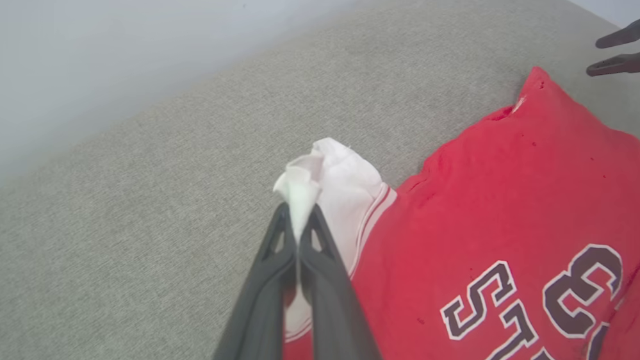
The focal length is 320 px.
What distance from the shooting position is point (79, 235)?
248mm

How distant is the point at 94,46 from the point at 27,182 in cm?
21.1

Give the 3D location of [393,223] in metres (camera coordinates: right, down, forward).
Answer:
(0.058, 0.034, 0.247)

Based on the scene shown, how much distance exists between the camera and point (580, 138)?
302 millimetres

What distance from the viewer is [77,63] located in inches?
15.78

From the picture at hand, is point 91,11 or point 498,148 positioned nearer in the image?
point 498,148

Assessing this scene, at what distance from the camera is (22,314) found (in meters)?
0.213

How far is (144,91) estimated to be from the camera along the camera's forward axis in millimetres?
484

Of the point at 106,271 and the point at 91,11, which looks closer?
the point at 106,271

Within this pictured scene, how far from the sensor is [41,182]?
0.286 m

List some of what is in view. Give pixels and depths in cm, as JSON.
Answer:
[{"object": "pale wall", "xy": [32, 63], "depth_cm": 36.6}]

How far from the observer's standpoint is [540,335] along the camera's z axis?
21.5cm

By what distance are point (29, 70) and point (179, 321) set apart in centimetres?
38.6

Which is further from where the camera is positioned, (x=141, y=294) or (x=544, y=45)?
(x=544, y=45)

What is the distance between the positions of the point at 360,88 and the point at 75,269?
12.14 inches

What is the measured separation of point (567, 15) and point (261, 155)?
49.2 cm

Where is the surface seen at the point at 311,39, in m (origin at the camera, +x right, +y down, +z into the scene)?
(-0.012, -0.184, 0.411)

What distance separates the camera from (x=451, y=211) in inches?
10.09
